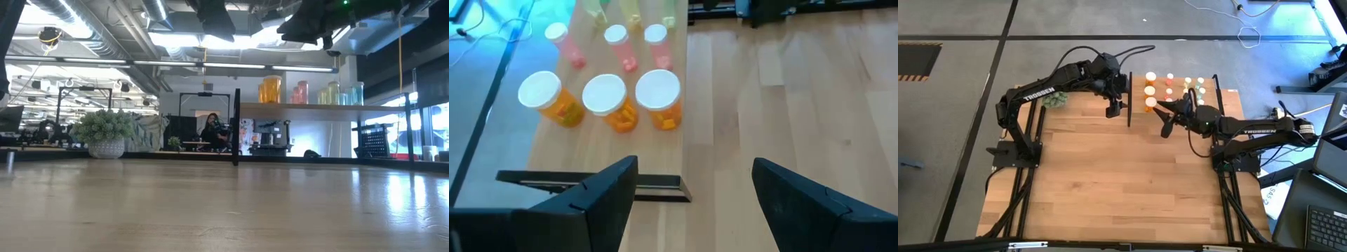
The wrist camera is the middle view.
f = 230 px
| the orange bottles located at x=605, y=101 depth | 0.235 metres |
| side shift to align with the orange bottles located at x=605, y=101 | left: 0.083 metres |
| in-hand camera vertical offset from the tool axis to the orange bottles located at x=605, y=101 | up: 0.001 metres |
